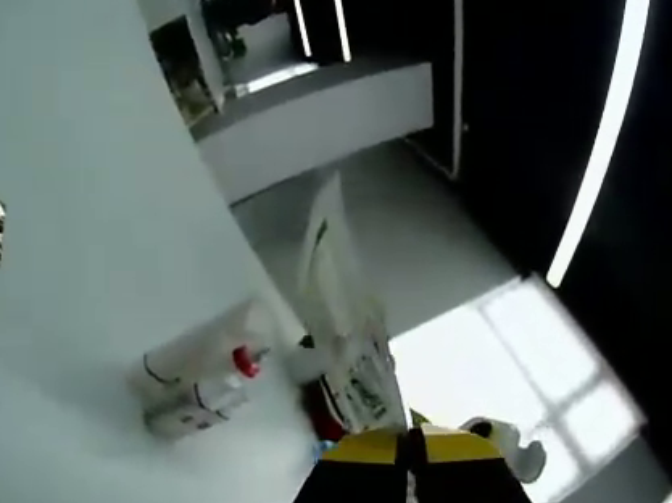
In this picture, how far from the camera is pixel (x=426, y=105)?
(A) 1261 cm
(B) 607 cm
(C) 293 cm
(C)
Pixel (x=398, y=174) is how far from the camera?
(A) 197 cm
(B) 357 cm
(B)
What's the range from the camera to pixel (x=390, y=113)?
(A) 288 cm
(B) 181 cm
(A)
